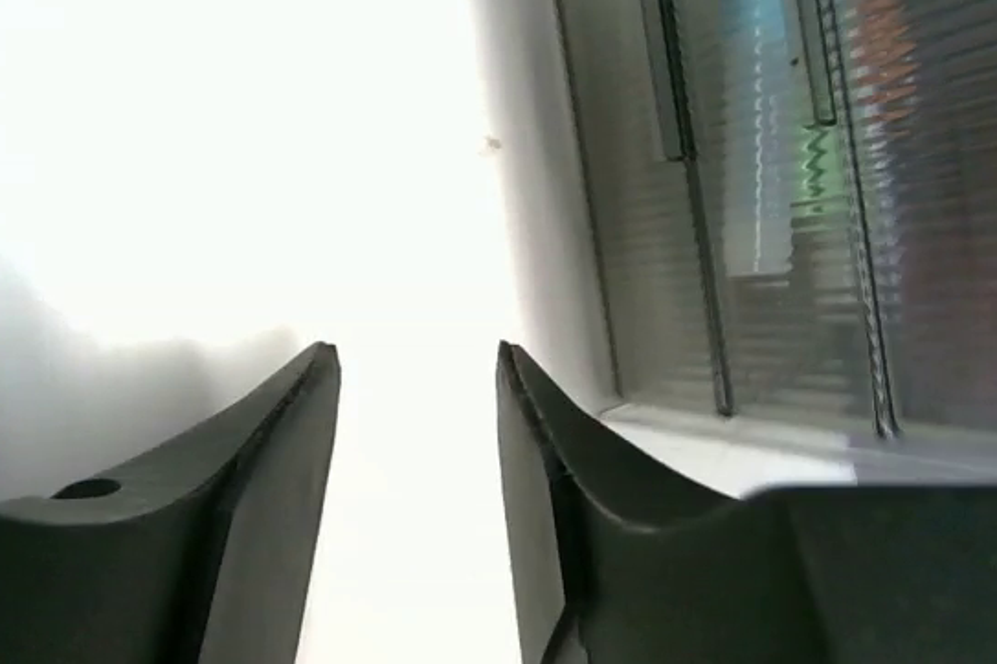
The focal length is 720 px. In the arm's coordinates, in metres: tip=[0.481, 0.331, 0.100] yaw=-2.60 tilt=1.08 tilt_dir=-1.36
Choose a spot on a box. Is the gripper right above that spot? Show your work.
Box: pixel (740, 125)
Where the gripper would land: (290, 359)
Gap right in the image ≈ 0.101 m
Gap up in the image ≈ 0.067 m
Image right, in the arm's axes = (cos(yaw), sin(yaw)) = (cos(-2.60), sin(-2.60)) = (-0.857, -0.516)
Image up, in the arm's axes = (-sin(yaw), cos(yaw)) = (0.516, -0.857)
Move = gap right · image right + gap up · image up = 0.101 · (-0.857, -0.516) + 0.067 · (0.516, -0.857) = (-0.052, -0.110) m
Goal = tip + move = (0.481, 0.331) + (-0.052, -0.110) = (0.429, 0.221) m
Distance to move = √((-0.052)² + (-0.110)²) = 0.122 m
Lined up (within 0.02 m)? 0.122 ≥ 0.02, so no
